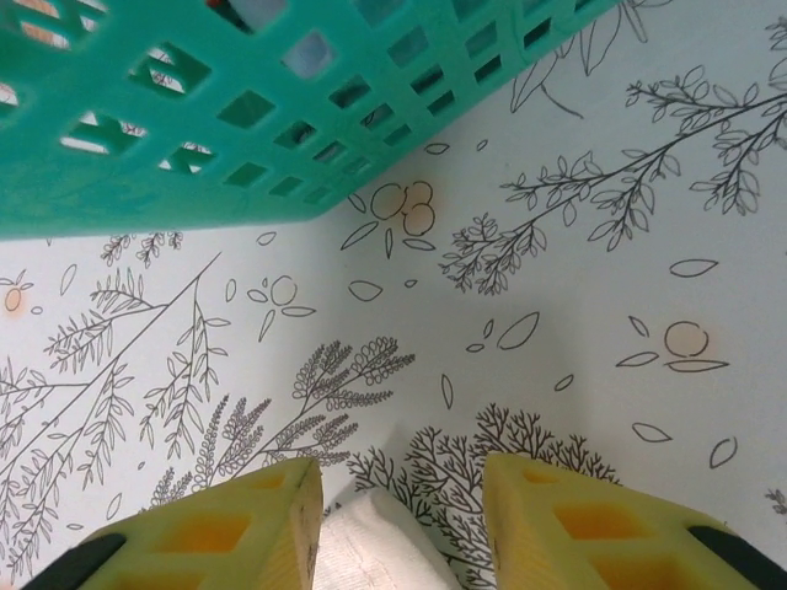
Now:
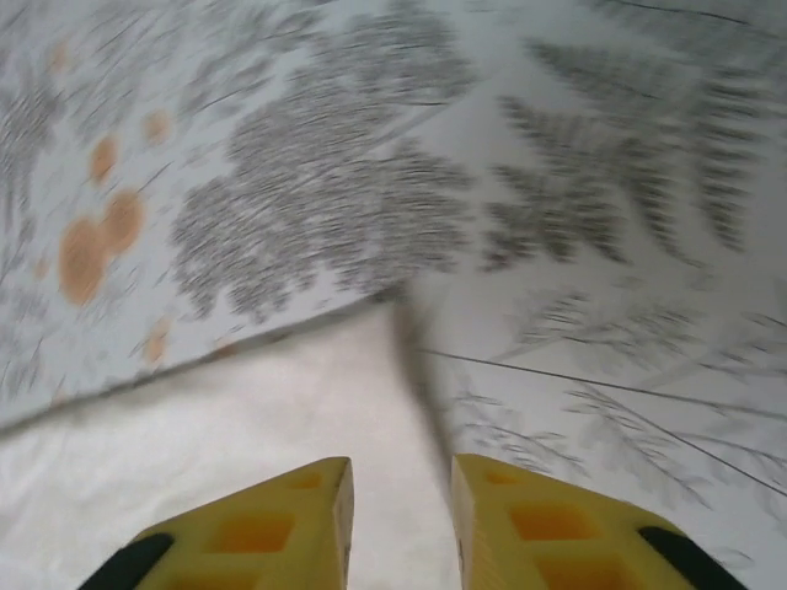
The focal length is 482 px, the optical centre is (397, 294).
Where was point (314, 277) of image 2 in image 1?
out of view
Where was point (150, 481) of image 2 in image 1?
out of view
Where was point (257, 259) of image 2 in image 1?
out of view
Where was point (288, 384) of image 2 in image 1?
out of view
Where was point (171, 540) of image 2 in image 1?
on the gripper
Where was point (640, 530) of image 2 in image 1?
on the gripper
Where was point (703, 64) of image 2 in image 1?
out of view
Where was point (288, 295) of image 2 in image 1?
out of view
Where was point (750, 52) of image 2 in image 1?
out of view
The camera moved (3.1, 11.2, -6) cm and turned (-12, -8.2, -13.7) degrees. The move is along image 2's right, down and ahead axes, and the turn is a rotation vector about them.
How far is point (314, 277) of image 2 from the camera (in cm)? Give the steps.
Match in image 1: out of view, so can't triangulate
Depth ≈ 18.0 cm
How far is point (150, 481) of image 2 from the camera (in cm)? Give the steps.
Match in image 1: out of view, so can't triangulate
Depth ≈ 22.4 cm
